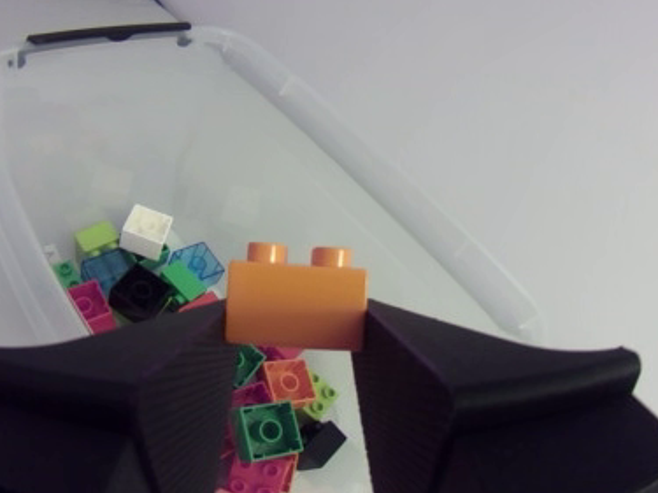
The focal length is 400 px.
the orange brick - width - 18 mm
longest extent of the orange brick - 30 mm
distance from camera to the orange brick - 83 mm
